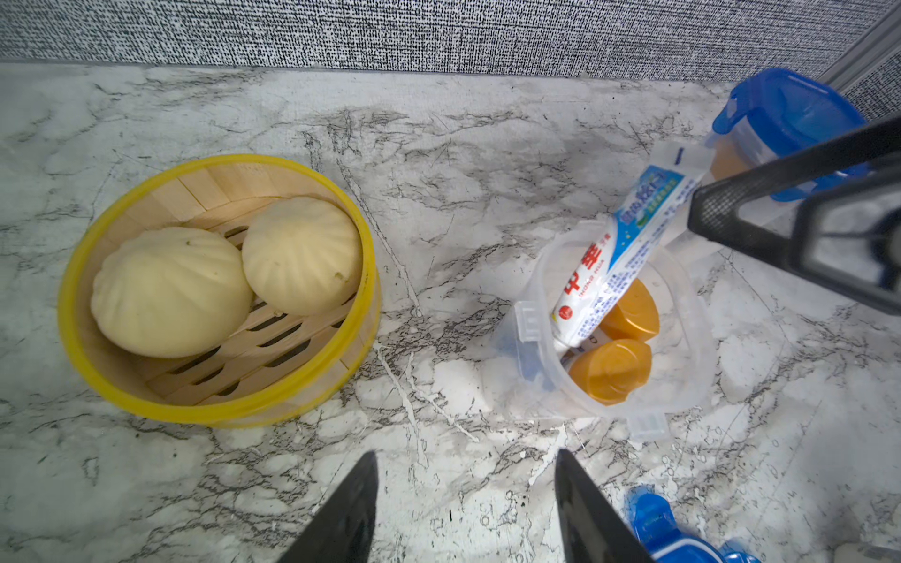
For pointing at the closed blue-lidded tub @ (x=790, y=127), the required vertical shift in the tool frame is up.
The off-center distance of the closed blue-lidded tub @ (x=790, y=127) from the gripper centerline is 19 cm right.
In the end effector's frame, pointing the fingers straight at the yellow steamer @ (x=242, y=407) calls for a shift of 11 cm left and 3 cm down.
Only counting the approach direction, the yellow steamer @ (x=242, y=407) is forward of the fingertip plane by 5 cm.
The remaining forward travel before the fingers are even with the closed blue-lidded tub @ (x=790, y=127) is 14 cm.
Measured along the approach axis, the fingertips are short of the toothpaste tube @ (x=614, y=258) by 5 cm.
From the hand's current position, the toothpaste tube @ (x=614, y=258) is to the right.
